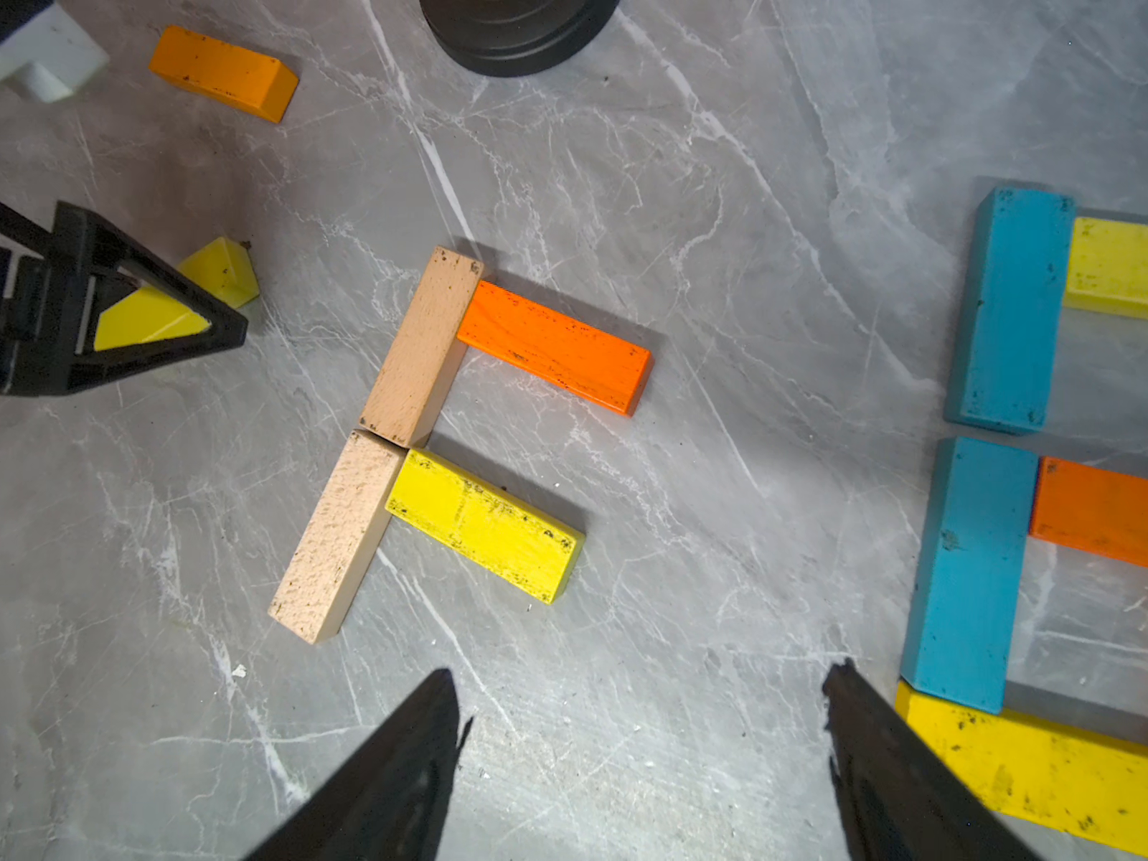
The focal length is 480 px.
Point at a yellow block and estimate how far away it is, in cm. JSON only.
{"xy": [1096, 787], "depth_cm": 16.5}
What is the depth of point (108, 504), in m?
0.268
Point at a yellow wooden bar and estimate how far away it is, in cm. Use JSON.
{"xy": [503, 533], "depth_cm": 21.2}
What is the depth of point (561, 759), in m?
0.210
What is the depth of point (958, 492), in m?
0.183
